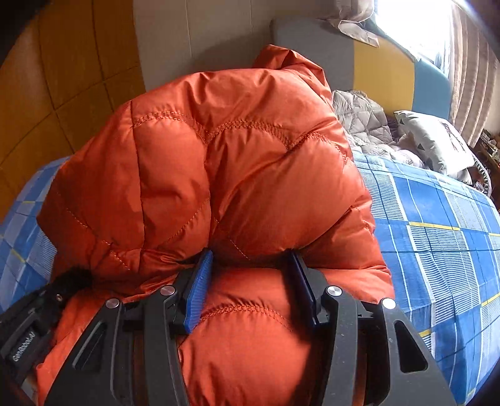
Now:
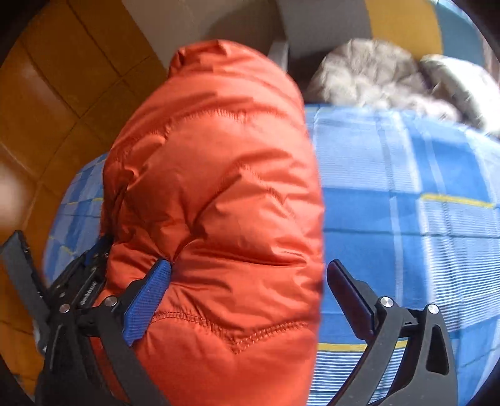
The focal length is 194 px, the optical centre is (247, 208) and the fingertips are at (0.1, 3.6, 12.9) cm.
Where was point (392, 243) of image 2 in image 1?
[397, 259]
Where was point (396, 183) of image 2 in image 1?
[389, 214]
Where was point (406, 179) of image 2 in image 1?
[396, 210]
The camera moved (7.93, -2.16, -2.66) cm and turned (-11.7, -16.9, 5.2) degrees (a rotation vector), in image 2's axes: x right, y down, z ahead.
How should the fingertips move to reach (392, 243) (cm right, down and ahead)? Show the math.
Same point in image 1: (397, 259)
Lens distortion: too large to triangulate
Depth ≈ 14.2 cm
Right of the camera ≈ 13.8 cm
Down from the camera ≈ 3.3 cm
From the fingertips = (right, down, depth) − fingertips = (13.8, 3.3, 14.2) − (0.1, 3.6, 12.9) = (13.7, -0.3, 1.3) cm
Between the fingers? no
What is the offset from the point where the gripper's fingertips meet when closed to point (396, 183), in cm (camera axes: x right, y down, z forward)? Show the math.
Same point in image 1: (389, 214)
Lens distortion: too large to triangulate
Depth ≈ 17.0 cm
Right of the camera ≈ 17.0 cm
Down from the camera ≈ -2.8 cm
From the fingertips = (right, down, depth) − fingertips = (17.0, -2.8, 17.0) − (0.1, 3.6, 12.9) = (16.9, -6.4, 4.1) cm
Between the fingers? no
